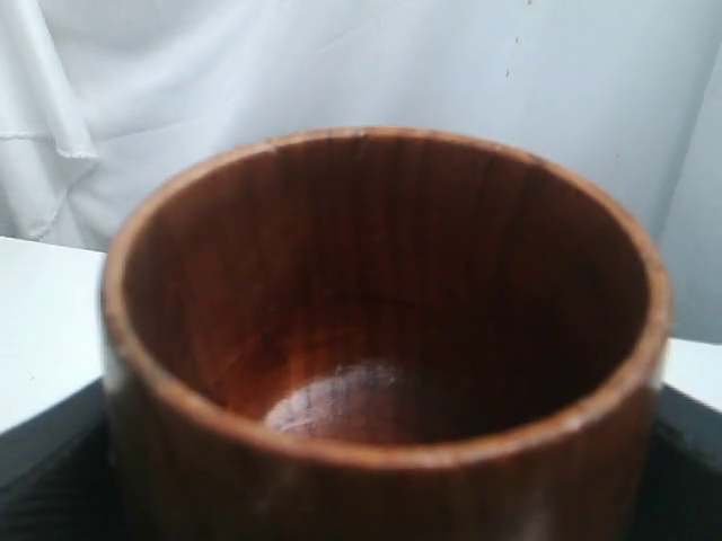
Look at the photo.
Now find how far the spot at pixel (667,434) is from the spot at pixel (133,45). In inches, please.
around 29.7 inches

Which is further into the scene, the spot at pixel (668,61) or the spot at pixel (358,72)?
the spot at pixel (358,72)

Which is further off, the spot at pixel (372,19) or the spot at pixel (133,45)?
the spot at pixel (133,45)

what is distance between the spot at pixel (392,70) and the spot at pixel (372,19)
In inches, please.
around 2.1 inches

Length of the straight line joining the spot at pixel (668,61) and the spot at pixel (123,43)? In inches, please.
around 24.0 inches

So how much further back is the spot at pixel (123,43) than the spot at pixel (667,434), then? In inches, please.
around 24.7 inches

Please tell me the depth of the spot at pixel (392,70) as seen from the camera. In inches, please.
around 23.2 inches

